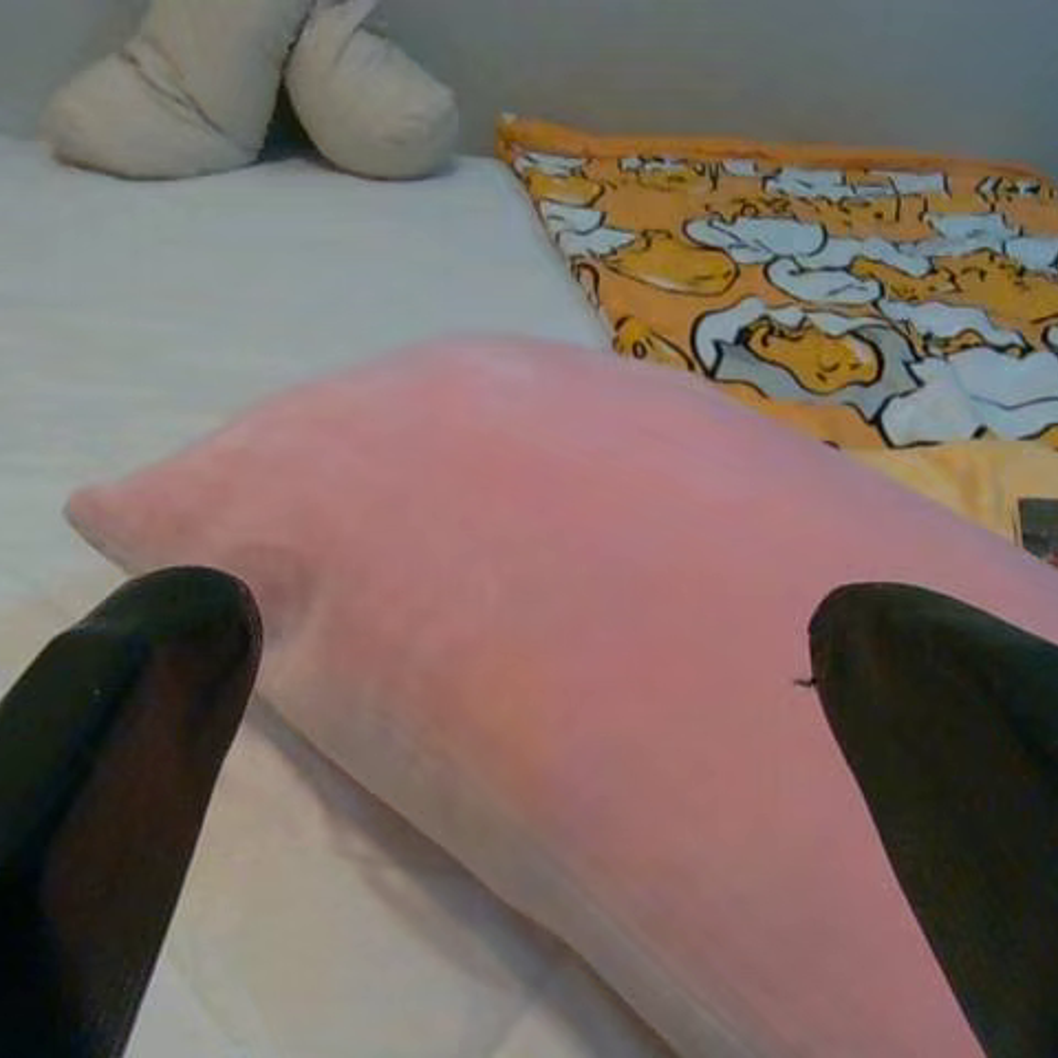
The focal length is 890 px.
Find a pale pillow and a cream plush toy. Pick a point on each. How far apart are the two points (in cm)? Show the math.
Pale pillow: at (373, 111), depth ≈ 103.3 cm
Cream plush toy: at (181, 100), depth ≈ 101.3 cm
Gap in the image plane ≈ 21.8 cm
Depth gap = 103.3 - 101.3 = 2.0 cm
Distance = sqrt(gap in the image plane^2 + depth gap^2) = sqrt(21.8^2 + 2.0^2) = 21.9 cm
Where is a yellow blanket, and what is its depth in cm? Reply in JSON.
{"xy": [887, 298], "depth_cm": 85.3}
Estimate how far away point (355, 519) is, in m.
0.31
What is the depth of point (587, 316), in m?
0.79
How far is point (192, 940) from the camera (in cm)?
30.4
